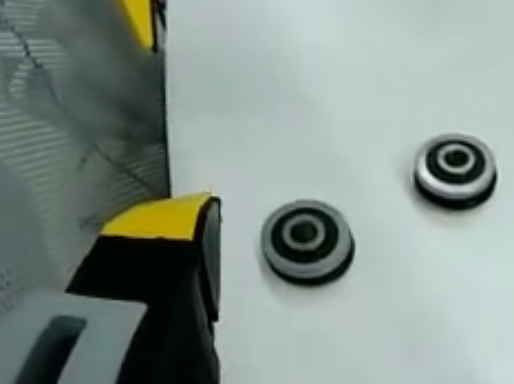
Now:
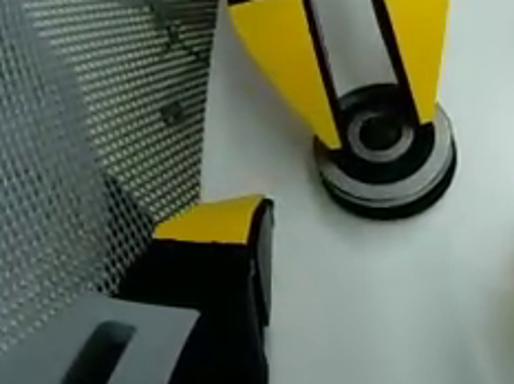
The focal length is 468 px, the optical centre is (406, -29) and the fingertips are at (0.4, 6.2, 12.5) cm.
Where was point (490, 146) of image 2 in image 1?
[377, 233]
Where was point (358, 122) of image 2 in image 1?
[288, 224]
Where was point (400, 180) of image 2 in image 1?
[317, 260]
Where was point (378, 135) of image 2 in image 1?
[301, 233]
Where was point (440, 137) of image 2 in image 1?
[341, 230]
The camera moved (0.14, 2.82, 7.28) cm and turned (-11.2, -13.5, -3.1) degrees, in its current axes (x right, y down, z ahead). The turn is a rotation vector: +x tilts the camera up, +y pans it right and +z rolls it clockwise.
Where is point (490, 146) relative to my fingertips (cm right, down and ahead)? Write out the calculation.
Same point in image 1: (377, 233)
Lens distortion: too large to triangulate
Depth by eye ≈ 14.6 cm
Right of the camera ≈ 2.8 cm
Down from the camera ≈ 5.8 cm
From the fingertips = (right, down, depth) − fingertips = (2.8, 5.8, 14.6) − (0.4, 6.2, 12.5) = (2.4, -0.4, 2.1) cm
If I closed now, would that point be between the fingertips? no
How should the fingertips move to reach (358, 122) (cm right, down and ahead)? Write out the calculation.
Same point in image 1: (288, 224)
Lens distortion: too large to triangulate
Depth by eye ≈ 13.6 cm
Right of the camera ≈ -1.4 cm
Down from the camera ≈ 4.6 cm
From the fingertips = (right, down, depth) − fingertips = (-1.4, 4.6, 13.6) − (0.4, 6.2, 12.5) = (-1.8, -1.6, 1.1) cm
If I closed now, would that point be between the fingertips? maybe
